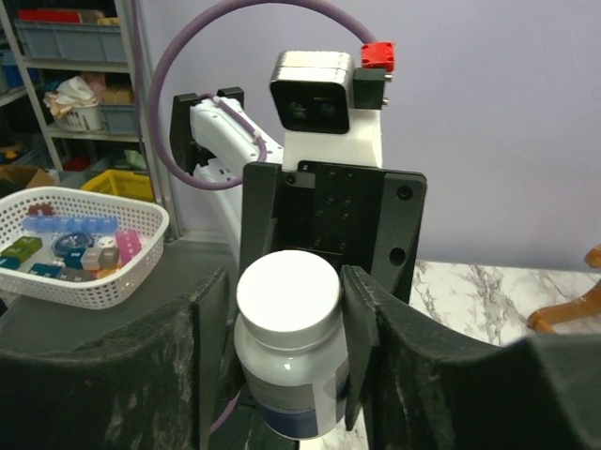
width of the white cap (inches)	1.4
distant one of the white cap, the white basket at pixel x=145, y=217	white basket
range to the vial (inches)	4.9
